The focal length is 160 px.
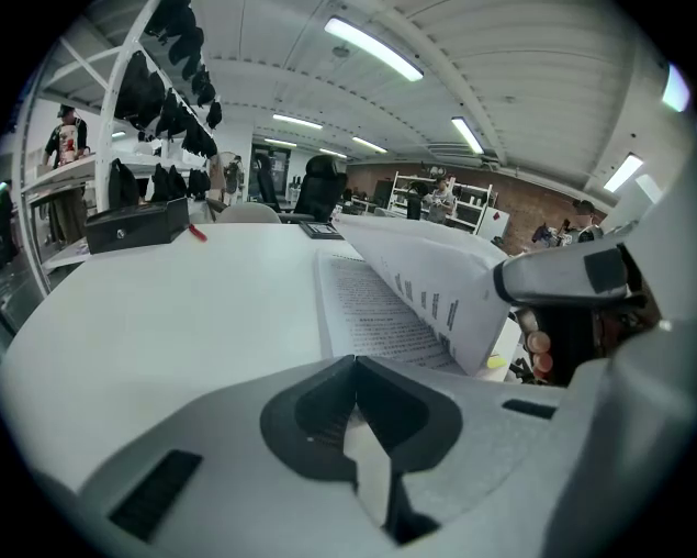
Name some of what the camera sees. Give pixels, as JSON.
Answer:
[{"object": "raised pages", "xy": [437, 272]}]

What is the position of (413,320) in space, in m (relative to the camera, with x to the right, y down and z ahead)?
(0.071, 0.046, 0.173)

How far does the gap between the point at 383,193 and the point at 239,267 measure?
5.31 meters

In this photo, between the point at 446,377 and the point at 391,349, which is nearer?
the point at 446,377

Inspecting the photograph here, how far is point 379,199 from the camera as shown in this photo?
4.80 m

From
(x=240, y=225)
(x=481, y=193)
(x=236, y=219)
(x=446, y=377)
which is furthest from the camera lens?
(x=481, y=193)

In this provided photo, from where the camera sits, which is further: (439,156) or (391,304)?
(439,156)

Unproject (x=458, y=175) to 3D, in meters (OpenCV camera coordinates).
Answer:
(2.837, -2.681, 3.367)

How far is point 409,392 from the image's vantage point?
64 mm

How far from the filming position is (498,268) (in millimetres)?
76

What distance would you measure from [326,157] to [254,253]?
1021 mm

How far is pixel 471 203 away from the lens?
9.844 feet

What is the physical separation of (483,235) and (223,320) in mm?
4251

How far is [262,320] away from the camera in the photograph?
149 millimetres

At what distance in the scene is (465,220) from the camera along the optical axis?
3.22 meters

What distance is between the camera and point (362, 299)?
0.19 m

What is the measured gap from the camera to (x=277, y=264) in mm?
255

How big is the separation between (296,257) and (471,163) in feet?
16.01
